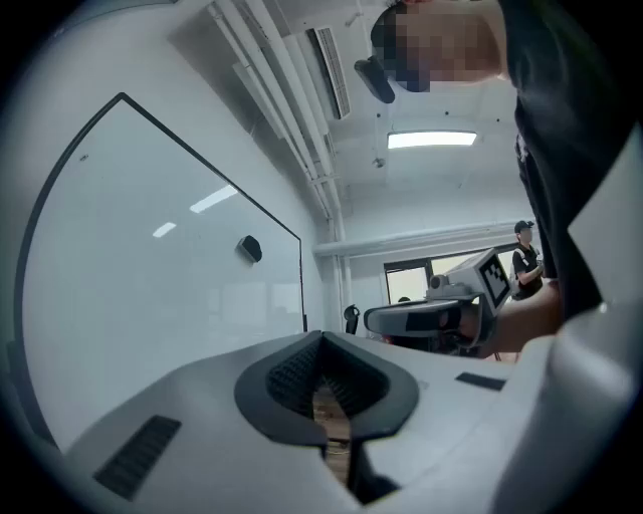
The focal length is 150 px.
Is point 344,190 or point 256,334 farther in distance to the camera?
point 344,190

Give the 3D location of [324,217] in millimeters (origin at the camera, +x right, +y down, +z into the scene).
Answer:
(37, -802, 2988)

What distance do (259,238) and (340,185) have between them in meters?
2.42

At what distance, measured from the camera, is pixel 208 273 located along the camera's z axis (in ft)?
1.33

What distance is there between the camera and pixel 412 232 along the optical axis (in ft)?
6.91

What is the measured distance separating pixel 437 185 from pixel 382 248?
1955 millimetres

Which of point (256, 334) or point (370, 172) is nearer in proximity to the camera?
point (256, 334)

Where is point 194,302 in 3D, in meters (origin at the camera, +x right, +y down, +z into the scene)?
(-0.360, 0.129, 0.344)

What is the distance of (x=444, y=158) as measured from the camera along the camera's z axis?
2.02 metres

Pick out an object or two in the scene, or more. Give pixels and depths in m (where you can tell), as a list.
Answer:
- board (150, 301)
- eraser (250, 248): 0.576 m

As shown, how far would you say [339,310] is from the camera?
2.47 metres

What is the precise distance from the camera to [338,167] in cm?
231.9

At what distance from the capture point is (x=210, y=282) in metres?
0.41

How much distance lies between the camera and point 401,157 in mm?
2148

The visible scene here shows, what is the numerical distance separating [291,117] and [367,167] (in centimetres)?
177.2

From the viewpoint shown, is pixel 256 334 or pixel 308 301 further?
pixel 308 301

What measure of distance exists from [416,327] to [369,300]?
2.62 m

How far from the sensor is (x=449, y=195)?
8.130ft
